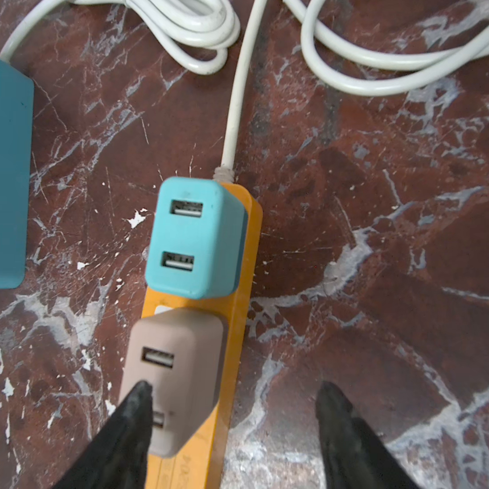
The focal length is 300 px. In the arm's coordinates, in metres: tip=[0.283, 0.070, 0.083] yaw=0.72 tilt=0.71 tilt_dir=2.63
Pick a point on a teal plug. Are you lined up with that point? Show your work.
Teal plug: at (188, 236)
Spot straight below the gripper: (270, 350)
Error right in the image ≈ -0.017 m
Error up in the image ≈ 0.048 m
Image right, in the arm's axes = (cos(yaw), sin(yaw)) = (cos(0.72), sin(0.72)) = (0.752, 0.659)
Image up, in the arm's axes = (-sin(yaw), cos(yaw)) = (-0.659, 0.752)
Move = error right * image right + error up * image up = -0.017 * (0.752, 0.659) + 0.048 * (-0.659, 0.752) = (-0.044, 0.025) m
New position = tip + move = (0.283, 0.070) + (-0.044, 0.025) = (0.239, 0.095) m
Distance to move = sqrt((-0.044)^2 + 0.025^2) = 0.051 m
Lined up (within 0.02 m)? 0.051 >= 0.02, so no
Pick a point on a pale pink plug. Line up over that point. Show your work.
Pale pink plug: at (175, 339)
Spot straight below the gripper: (270, 350)
Error right in the image ≈ -0.022 m
Error up in the image ≈ 0.015 m
Image right, in the arm's axes = (cos(yaw), sin(yaw)) = (cos(0.72), sin(0.72)) = (0.752, 0.659)
Image up, in the arm's axes = (-sin(yaw), cos(yaw)) = (-0.659, 0.752)
Move = error right * image right + error up * image up = -0.022 * (0.752, 0.659) + 0.015 * (-0.659, 0.752) = (-0.026, -0.003) m
New position = tip + move = (0.283, 0.070) + (-0.026, -0.003) = (0.257, 0.067) m
Distance to move = sqrt((-0.026)^2 + (-0.003)^2) = 0.026 m
Lined up before the move (within 0.02 m)? 0.026 >= 0.02, so no
